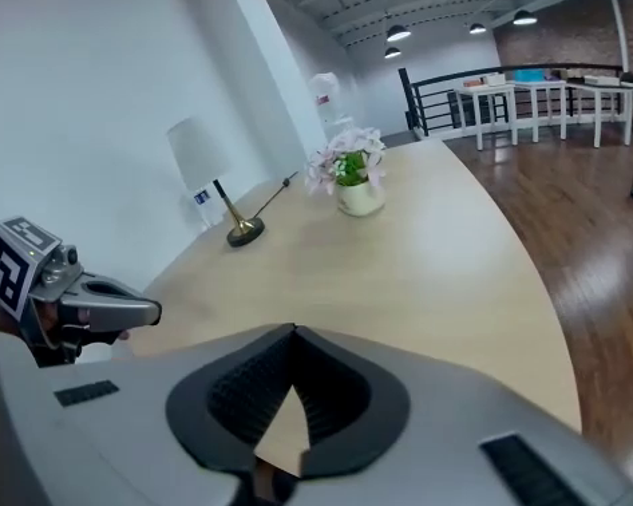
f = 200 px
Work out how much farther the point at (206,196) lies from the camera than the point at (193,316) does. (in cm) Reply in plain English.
Roughly 36.5 centimeters.
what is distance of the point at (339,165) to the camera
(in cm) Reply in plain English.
That's 38.6 centimeters.
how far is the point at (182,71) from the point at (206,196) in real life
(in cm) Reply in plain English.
roughly 70.8 centimeters
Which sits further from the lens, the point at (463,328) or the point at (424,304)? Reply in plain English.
The point at (424,304) is further away.
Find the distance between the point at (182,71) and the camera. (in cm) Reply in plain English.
Depth: 65.0 centimeters.
